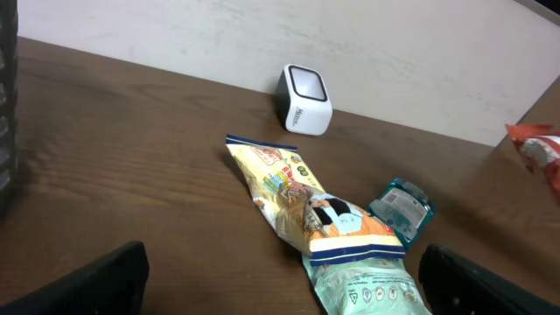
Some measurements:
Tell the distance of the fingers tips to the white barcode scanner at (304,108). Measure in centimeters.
around 41.4 cm
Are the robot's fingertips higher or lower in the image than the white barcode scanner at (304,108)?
lower
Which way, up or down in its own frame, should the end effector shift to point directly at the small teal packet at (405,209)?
down
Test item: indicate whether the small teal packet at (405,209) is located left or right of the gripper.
right
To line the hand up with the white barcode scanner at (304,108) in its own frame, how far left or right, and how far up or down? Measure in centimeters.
right: 3.7 cm and down: 6.8 cm
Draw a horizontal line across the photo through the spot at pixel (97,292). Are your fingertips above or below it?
above
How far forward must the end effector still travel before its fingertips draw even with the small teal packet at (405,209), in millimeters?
around 239 mm
